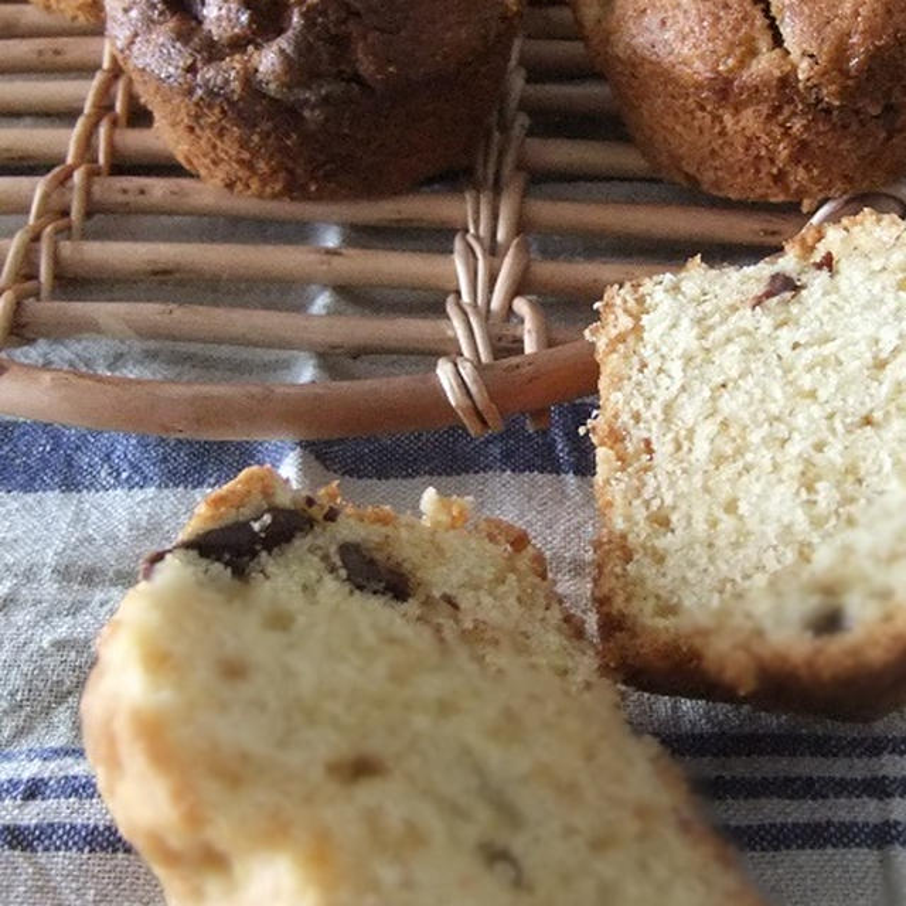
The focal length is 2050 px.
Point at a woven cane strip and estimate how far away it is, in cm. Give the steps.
Location: (474, 264)
Edge pixels: (474, 431), (520, 40)
Apparent size = sqrt((520 - 474)^2 + (431 - 40)^2) = 394 px
True size: about 7.0 cm
Depth = focal length * true size / apparent size = 2050 * 7.0 / 394 = 36.4 cm
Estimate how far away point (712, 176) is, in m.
0.375
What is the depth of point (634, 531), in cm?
30.9
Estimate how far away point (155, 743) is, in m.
0.263
